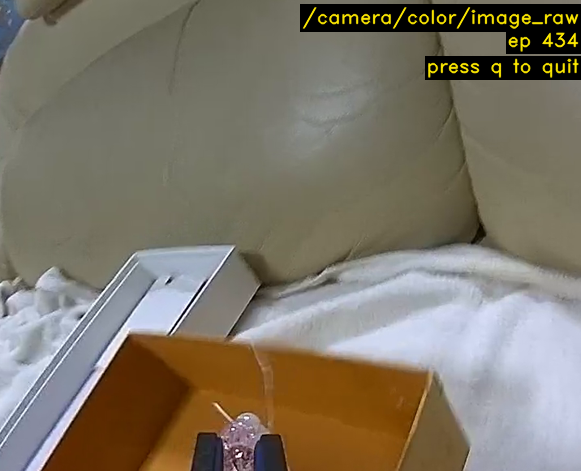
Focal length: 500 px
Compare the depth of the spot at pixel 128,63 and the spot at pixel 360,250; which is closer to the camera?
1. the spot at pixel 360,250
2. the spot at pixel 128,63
1.
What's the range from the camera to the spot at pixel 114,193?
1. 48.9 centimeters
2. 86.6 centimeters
1.
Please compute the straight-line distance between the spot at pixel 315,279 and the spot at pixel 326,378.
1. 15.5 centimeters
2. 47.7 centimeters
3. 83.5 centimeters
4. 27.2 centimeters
1.
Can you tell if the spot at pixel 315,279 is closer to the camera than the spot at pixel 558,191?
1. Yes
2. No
2.
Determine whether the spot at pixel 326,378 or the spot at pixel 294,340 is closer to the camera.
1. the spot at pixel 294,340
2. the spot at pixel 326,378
2.
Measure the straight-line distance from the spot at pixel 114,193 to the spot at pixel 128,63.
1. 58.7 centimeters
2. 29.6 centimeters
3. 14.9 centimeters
3.
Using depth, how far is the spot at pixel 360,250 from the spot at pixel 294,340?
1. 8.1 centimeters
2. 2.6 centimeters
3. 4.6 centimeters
1.
